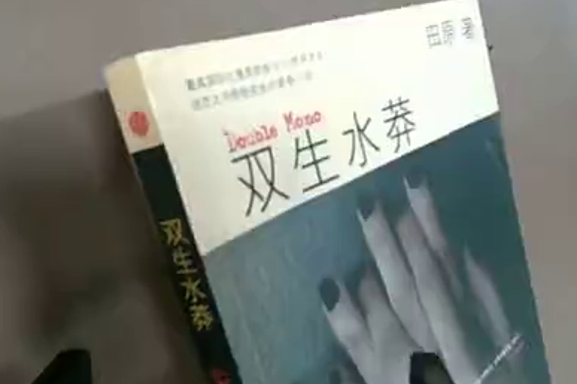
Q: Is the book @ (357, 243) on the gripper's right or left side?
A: Right
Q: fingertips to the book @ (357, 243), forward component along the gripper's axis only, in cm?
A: 2.9 cm
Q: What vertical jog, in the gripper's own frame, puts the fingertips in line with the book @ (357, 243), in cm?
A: Up 2.6 cm
